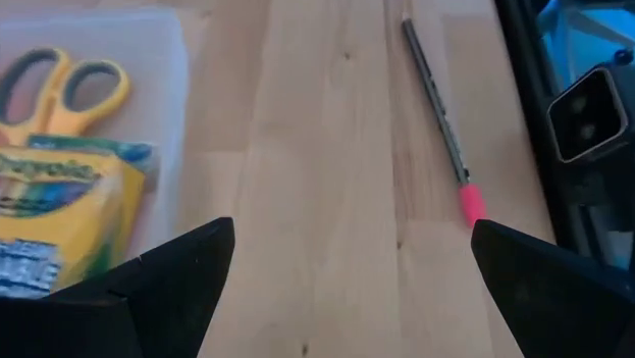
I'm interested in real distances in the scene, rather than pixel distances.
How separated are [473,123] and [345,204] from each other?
0.110m

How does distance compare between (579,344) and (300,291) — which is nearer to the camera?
(579,344)

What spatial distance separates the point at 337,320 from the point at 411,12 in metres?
0.245

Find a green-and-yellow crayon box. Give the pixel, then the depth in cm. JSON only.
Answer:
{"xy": [49, 208], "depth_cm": 15.1}

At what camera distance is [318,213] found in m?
0.198

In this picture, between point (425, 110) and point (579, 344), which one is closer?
point (579, 344)

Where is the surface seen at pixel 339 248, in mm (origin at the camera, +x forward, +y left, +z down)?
(190, -13, 40)

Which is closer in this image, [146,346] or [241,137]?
[146,346]

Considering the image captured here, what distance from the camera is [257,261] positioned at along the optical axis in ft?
0.610

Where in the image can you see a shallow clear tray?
(172,116)

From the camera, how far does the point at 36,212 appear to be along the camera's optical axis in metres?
0.150

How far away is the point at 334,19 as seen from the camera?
0.268 m

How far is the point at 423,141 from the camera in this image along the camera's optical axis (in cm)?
22.1

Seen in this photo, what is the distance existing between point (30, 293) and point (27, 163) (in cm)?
6.2

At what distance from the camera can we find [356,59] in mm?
250

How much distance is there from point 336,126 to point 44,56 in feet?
0.678

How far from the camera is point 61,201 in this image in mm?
152

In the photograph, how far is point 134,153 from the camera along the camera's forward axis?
19.3cm

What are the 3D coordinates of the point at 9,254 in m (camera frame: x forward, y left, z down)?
(0.143, 0.133, 0.033)
